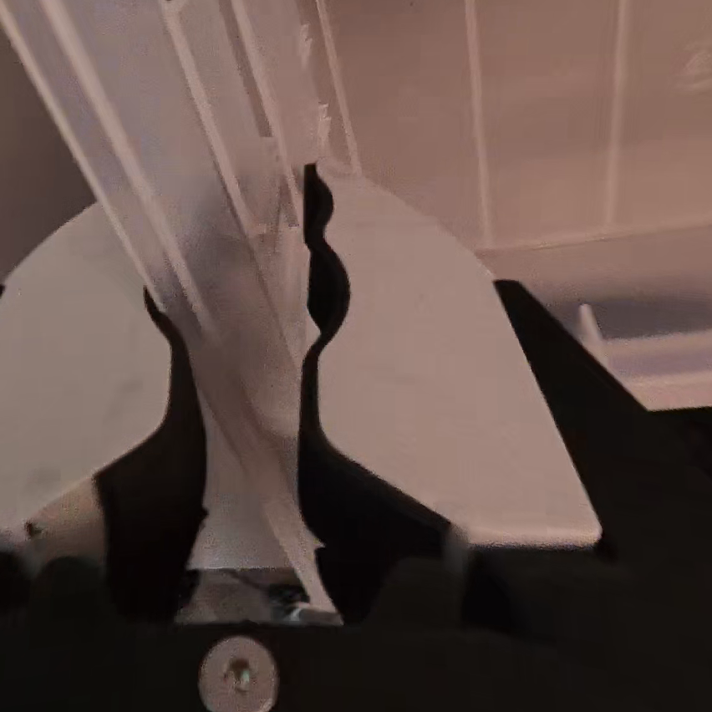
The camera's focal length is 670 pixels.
In camera coordinates, the point at (50, 511) has a depth of 6.6 cm.
The distance of the point at (295, 560) from the point at (394, 626) is about 9.8 cm.
The actual distance between the point at (188, 661) and the point at (274, 89) is close to 10.5 cm.
The estimated distance from the point at (244, 68) to the point at (339, 99) is 6.3 cm.
